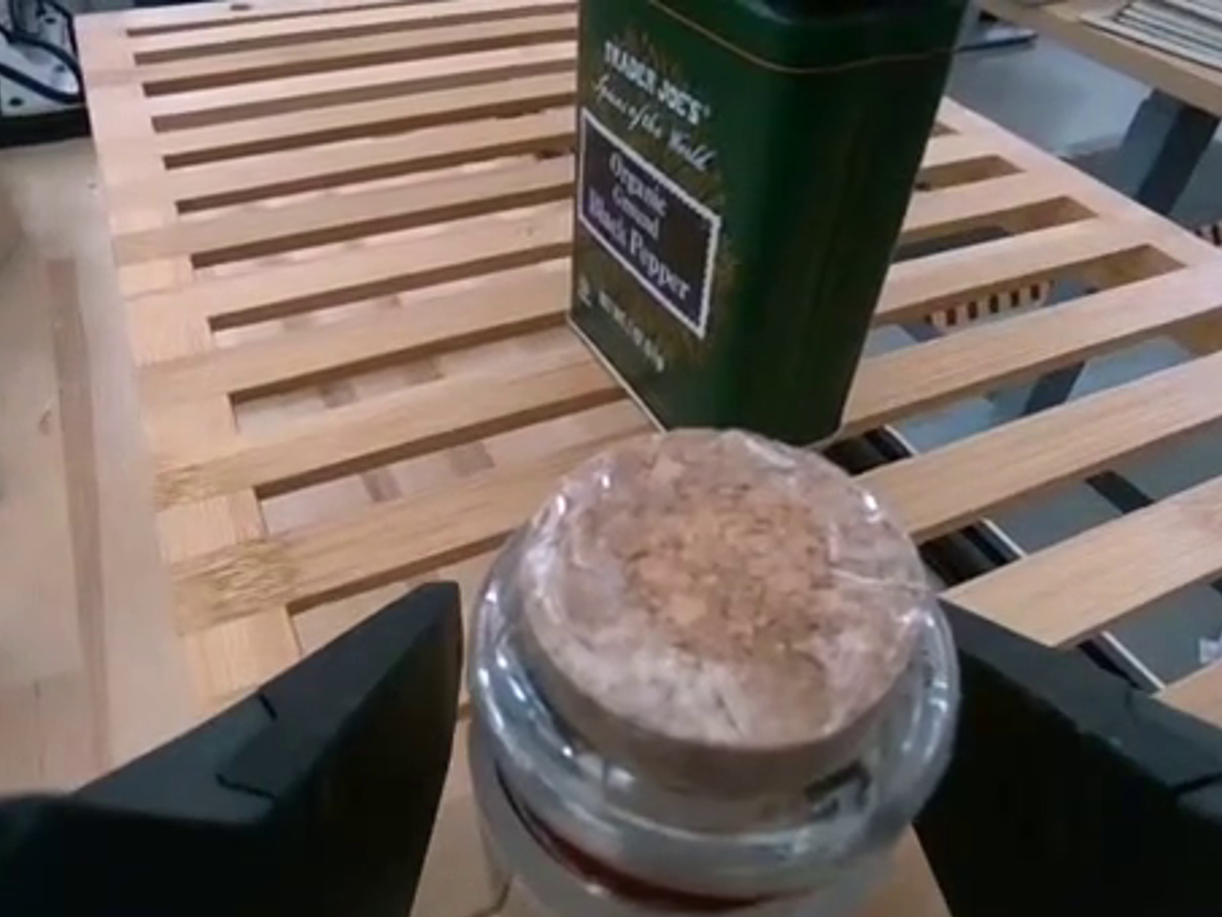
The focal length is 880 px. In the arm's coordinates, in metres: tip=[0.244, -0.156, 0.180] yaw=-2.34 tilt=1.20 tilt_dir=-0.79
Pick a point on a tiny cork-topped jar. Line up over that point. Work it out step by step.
Tiny cork-topped jar: pixel (705, 565)
Spot straight below the gripper: (651, 717)
Error right in the image: about -0.002 m
Error up in the image: about -0.023 m (measured in the arm's xy plane; from this camera angle, the point appears above the landing spot)
Image right, in the arm's axes = (cos(yaw), sin(yaw)) = (cos(-2.34), sin(-2.34)) = (-0.696, -0.718)
Image up, in the arm's axes = (-sin(yaw), cos(yaw)) = (0.718, -0.696)
Move = error right * image right + error up * image up = -0.002 * (-0.696, -0.718) + (-0.023) * (0.718, -0.696) = (-0.015, 0.017) m
New position = tip + move = (0.244, -0.156) + (-0.015, 0.017) = (0.229, -0.139) m
Distance to move = sqrt((-0.015)^2 + 0.017^2) = 0.023 m
Lined up to begin with (within 0.02 m)? 0.023 >= 0.02, so no
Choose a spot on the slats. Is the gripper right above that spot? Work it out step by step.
Slats: pixel (1015, 430)
Spot straight below the gripper: (651, 717)
Error right in the image: about 0.075 m
Error up in the image: about 0.064 m
Image right, in the arm's axes = (cos(yaw), sin(yaw)) = (cos(-2.34), sin(-2.34)) = (-0.696, -0.718)
Image up, in the arm's axes = (-sin(yaw), cos(yaw)) = (0.718, -0.696)
Move = error right * image right + error up * image up = 0.075 * (-0.696, -0.718) + 0.064 * (0.718, -0.696) = (-0.006, -0.098) m
New position = tip + move = (0.244, -0.156) + (-0.006, -0.098) = (0.238, -0.254) m
Distance to move = sqrt((-0.006)^2 + (-0.098)^2) = 0.098 m
Lined up (within 0.02 m)? 0.098 >= 0.02, so no
